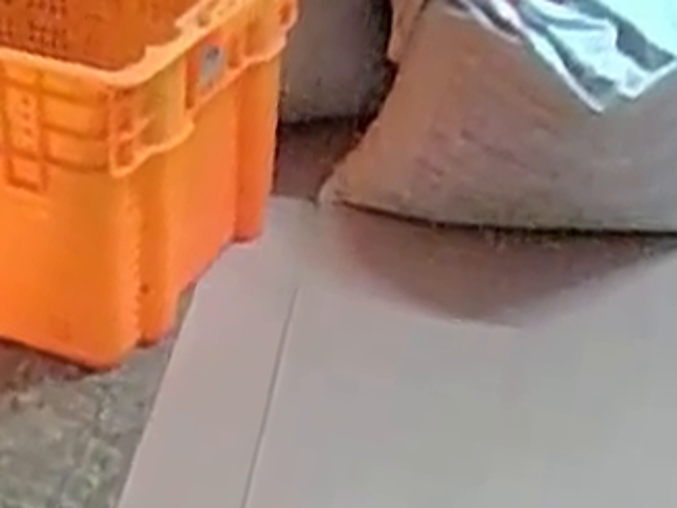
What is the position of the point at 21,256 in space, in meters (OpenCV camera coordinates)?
(-0.290, 0.002, 1.325)

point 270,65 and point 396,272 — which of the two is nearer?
point 270,65

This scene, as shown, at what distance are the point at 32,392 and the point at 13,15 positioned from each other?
50.7 centimetres

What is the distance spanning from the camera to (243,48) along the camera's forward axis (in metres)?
1.425

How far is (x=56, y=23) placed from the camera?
5.265 ft

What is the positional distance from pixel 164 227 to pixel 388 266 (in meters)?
0.408

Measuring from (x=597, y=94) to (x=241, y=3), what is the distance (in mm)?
371

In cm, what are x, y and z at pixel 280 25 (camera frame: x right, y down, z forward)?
(-5.7, -22.7, 145.1)

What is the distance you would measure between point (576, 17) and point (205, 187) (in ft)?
1.391

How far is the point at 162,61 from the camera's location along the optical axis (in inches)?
48.19

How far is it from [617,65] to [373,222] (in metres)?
0.358

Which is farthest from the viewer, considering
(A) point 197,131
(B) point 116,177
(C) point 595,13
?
(C) point 595,13

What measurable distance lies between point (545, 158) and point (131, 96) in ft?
1.623

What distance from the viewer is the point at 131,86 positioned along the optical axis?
3.992 ft

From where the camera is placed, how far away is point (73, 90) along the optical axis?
1.200 m

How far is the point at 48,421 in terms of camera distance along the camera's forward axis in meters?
1.299

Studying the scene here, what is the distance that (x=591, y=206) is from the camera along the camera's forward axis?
1.607m

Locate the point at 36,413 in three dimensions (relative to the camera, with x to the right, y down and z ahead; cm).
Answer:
(-27.0, 14.3, 130.3)

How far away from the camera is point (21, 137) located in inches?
48.50

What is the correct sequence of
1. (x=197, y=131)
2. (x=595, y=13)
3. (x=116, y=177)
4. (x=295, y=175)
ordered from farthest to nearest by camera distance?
(x=295, y=175) > (x=595, y=13) > (x=197, y=131) > (x=116, y=177)

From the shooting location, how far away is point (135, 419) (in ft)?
4.294

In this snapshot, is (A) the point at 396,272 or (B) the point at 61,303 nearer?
(B) the point at 61,303

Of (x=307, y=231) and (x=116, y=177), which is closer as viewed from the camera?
(x=116, y=177)
